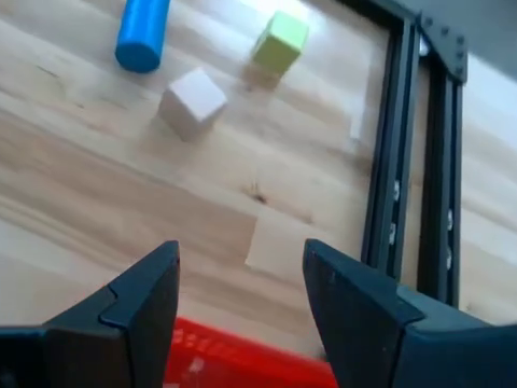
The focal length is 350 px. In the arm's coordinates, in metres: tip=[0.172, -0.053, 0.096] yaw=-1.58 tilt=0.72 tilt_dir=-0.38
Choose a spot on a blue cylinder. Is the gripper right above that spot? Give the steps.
Blue cylinder: pixel (142, 27)
Going straight down, the gripper lands at: (174, 278)
Offset right in the image ≈ -0.032 m
Offset up in the image ≈ 0.155 m
Image right, in the arm's axes = (cos(yaw), sin(yaw)) = (cos(-1.58), sin(-1.58)) = (-0.009, -1.000)
Image up, in the arm's axes = (-sin(yaw), cos(yaw)) = (1.000, -0.009)
Move = offset right × image right + offset up × image up = -0.032 × (-0.009, -1.000) + 0.155 × (1.000, -0.009) = (0.155, 0.031) m
Goal = tip + move = (0.172, -0.053) + (0.155, 0.031) = (0.327, -0.022) m
Distance to move = √(0.155² + 0.031²) = 0.158 m
Lined up (within 0.02 m)? 0.158 ≥ 0.02, so no
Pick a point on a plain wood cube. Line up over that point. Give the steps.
Plain wood cube: pixel (193, 100)
Going straight down, the gripper lands at: (174, 278)
Offset right in the image ≈ 0.002 m
Offset up in the image ≈ 0.106 m
Image right, in the arm's axes = (cos(yaw), sin(yaw)) = (cos(-1.58), sin(-1.58)) = (-0.009, -1.000)
Image up, in the arm's axes = (-sin(yaw), cos(yaw)) = (1.000, -0.009)
Move = offset right × image right + offset up × image up = 0.002 × (-0.009, -1.000) + 0.106 × (1.000, -0.009) = (0.106, -0.003) m
Goal = tip + move = (0.172, -0.053) + (0.106, -0.003) = (0.278, -0.056) m
Distance to move = √(0.106² + (-0.003)²) = 0.106 m
Lined up already (within 0.02 m)? 0.106 ≥ 0.02, so no
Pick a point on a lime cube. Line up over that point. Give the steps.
Lime cube: pixel (280, 41)
Going straight down, the gripper lands at: (174, 278)
Offset right in the image ≈ 0.068 m
Offset up in the image ≈ 0.173 m
Image right, in the arm's axes = (cos(yaw), sin(yaw)) = (cos(-1.58), sin(-1.58)) = (-0.009, -1.000)
Image up, in the arm's axes = (-sin(yaw), cos(yaw)) = (1.000, -0.009)
Move = offset right × image right + offset up × image up = 0.068 × (-0.009, -1.000) + 0.173 × (1.000, -0.009) = (0.172, -0.070) m
Goal = tip + move = (0.172, -0.053) + (0.172, -0.070) = (0.344, -0.123) m
Distance to move = √(0.172² + (-0.070)²) = 0.186 m
Lined up already (within 0.02 m)? 0.186 ≥ 0.02, so no
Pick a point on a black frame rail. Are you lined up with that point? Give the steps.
Black frame rail: pixel (405, 162)
Going straight down, the gripper lands at: (174, 278)
Offset right in the image ≈ 0.184 m
Offset up in the image ≈ 0.096 m
Image right, in the arm's axes = (cos(yaw), sin(yaw)) = (cos(-1.58), sin(-1.58)) = (-0.009, -1.000)
Image up, in the arm's axes = (-sin(yaw), cos(yaw)) = (1.000, -0.009)
Move = offset right × image right + offset up × image up = 0.184 × (-0.009, -1.000) + 0.096 × (1.000, -0.009) = (0.094, -0.185) m
Goal = tip + move = (0.172, -0.053) + (0.094, -0.185) = (0.266, -0.238) m
Distance to move = √(0.094² + (-0.185)²) = 0.208 m
Lined up (within 0.02 m)? 0.208 ≥ 0.02, so no
